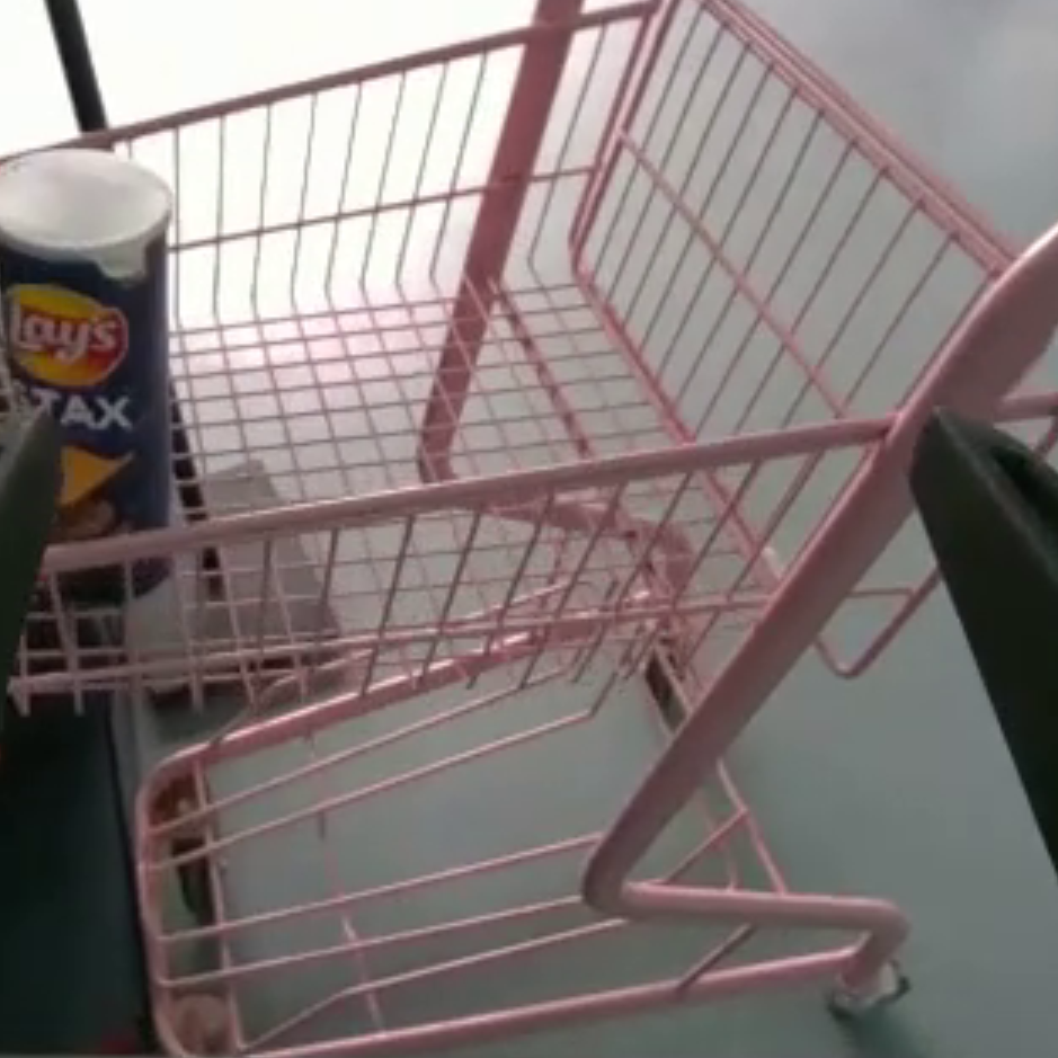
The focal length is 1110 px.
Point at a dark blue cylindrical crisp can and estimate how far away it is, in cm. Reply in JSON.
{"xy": [72, 204], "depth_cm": 40.2}
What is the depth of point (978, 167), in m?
2.056
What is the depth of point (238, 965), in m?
0.979
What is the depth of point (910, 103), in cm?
220.2
